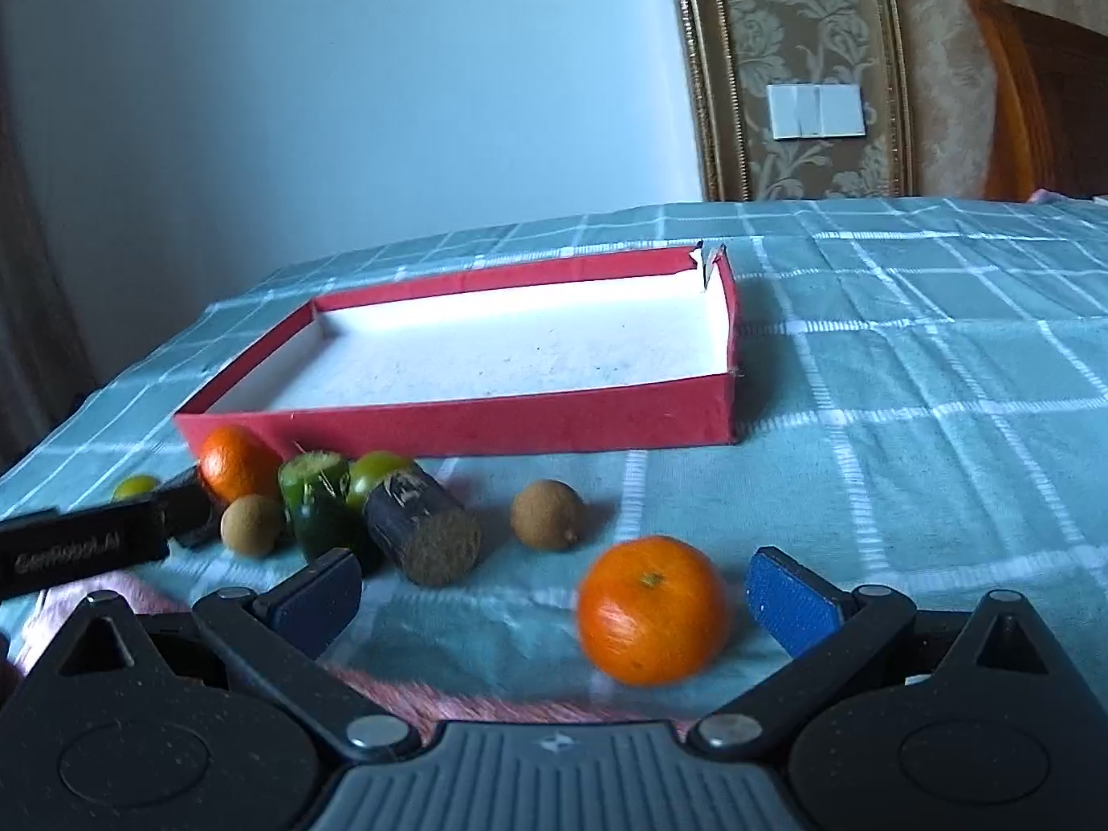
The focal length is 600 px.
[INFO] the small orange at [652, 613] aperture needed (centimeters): 4.1
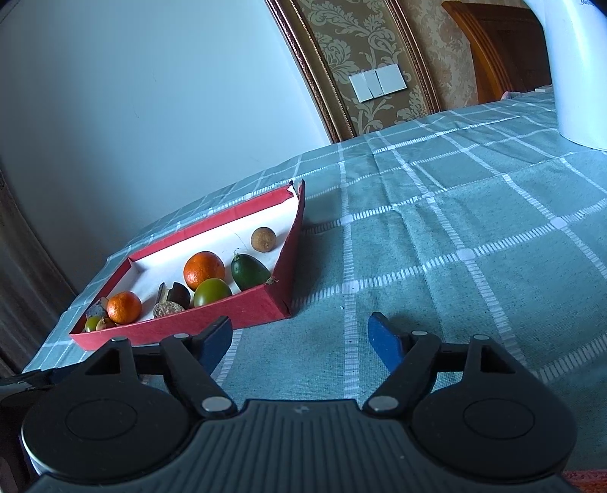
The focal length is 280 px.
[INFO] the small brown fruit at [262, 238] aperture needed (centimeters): 2.6
